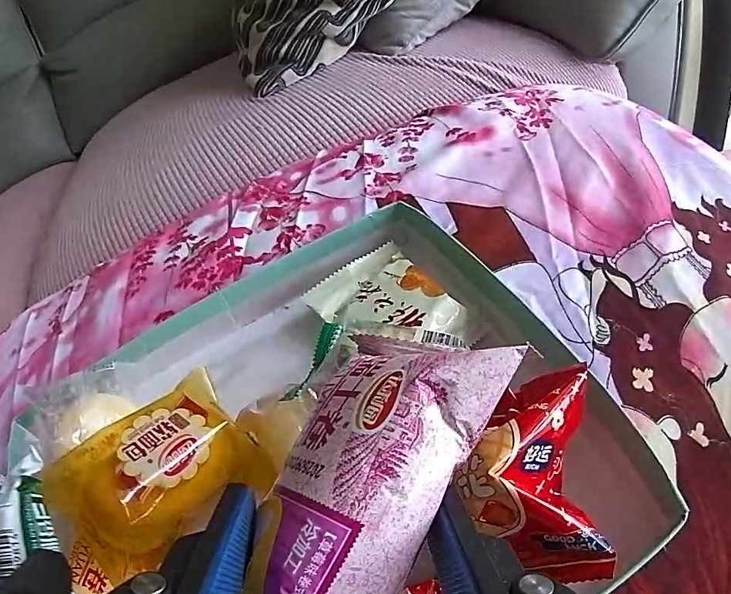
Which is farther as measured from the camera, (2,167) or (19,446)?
(2,167)

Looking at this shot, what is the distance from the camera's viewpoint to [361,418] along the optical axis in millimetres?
107

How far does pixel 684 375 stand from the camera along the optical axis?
0.19 meters

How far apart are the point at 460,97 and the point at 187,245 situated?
0.31m

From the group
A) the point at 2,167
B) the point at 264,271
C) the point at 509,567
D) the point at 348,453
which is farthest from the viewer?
the point at 2,167

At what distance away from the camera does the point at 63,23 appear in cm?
74.5

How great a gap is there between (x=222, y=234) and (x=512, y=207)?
0.22m

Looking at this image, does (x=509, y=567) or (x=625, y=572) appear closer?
(x=509, y=567)

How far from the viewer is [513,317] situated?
220 millimetres

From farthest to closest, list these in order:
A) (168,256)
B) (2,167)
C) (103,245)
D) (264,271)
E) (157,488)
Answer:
(2,167)
(103,245)
(168,256)
(264,271)
(157,488)

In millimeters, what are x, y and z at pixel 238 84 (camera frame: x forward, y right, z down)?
(575, -163, -291)

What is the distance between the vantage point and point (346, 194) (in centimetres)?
35.7

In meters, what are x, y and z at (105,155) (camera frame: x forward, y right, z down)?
(0.603, -0.374, -0.223)

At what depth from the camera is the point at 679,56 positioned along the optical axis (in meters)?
0.54

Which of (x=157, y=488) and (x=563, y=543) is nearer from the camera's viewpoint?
(x=563, y=543)

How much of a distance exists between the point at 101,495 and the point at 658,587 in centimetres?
22.4

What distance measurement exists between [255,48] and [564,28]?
39.2 centimetres

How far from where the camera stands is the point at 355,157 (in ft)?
1.28

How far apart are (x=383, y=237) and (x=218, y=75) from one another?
0.56m

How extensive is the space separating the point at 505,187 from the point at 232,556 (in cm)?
30.0

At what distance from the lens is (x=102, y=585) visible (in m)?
0.15

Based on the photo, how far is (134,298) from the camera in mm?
329

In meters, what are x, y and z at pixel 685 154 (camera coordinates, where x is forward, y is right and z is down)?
(0.310, 0.259, -0.126)
